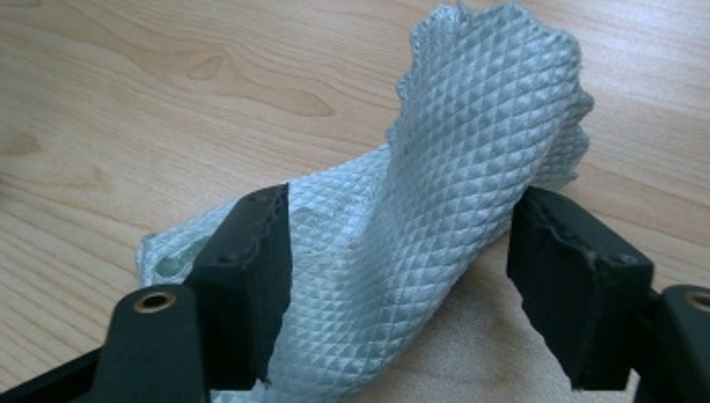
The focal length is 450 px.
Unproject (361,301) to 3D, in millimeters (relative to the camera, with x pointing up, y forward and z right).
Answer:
(-19, 85, 1)

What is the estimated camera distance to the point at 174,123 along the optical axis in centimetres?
16.5

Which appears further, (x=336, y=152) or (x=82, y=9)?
(x=82, y=9)

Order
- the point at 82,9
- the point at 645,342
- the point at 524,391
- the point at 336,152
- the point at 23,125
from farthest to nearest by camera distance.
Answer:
the point at 82,9
the point at 23,125
the point at 336,152
the point at 524,391
the point at 645,342

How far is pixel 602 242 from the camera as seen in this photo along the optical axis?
0.070 metres

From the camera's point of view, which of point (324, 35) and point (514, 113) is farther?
point (324, 35)

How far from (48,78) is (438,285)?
0.624ft

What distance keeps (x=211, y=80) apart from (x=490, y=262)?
12.3 centimetres

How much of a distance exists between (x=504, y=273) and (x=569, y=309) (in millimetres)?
53

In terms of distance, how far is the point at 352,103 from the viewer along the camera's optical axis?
160 millimetres

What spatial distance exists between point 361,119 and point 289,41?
51 millimetres

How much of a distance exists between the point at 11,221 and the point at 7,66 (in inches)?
3.23

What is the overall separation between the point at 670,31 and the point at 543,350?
0.429 feet

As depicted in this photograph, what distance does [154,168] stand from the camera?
15.6 cm

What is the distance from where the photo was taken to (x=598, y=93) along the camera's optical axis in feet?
0.495

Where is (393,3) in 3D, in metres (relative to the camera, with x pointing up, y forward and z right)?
(0.082, 0.182, 0.016)

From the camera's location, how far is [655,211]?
12.9 cm

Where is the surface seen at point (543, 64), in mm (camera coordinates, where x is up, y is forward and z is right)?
(22, 70, 30)

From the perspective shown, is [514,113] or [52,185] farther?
[52,185]

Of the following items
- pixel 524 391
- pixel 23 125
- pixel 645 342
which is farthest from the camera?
pixel 23 125

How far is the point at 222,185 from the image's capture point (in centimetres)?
15.0

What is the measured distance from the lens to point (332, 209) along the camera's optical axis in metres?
0.110

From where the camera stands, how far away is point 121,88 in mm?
177
